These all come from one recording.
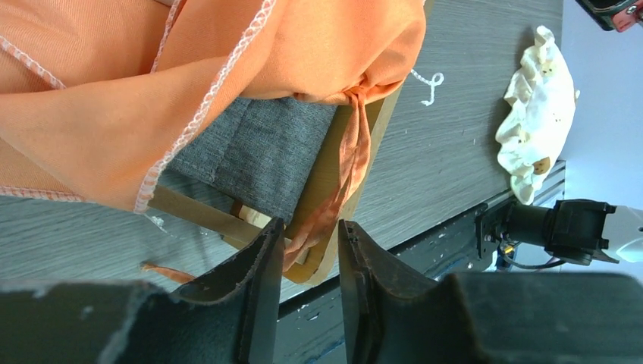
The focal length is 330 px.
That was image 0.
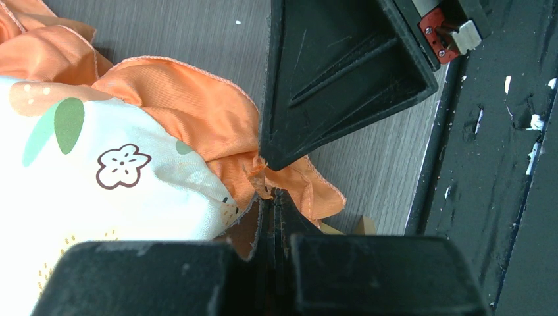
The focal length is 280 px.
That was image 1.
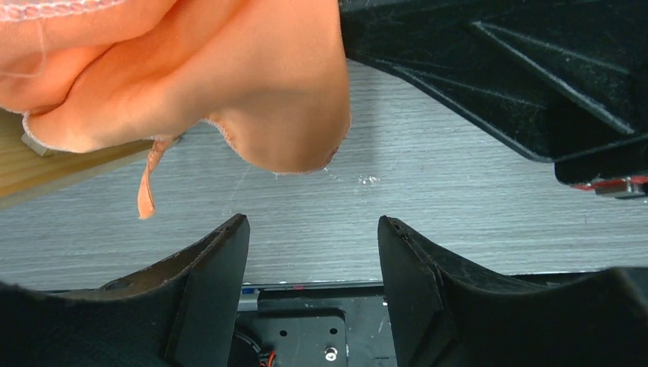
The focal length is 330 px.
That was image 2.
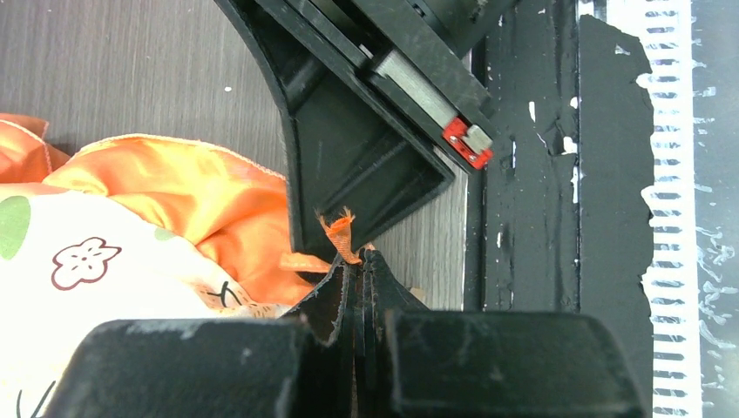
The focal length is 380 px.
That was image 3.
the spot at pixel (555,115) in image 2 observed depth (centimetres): 9.5
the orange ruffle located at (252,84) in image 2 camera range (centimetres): 8.8
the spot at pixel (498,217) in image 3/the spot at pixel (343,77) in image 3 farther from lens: spot at pixel (498,217) in image 3
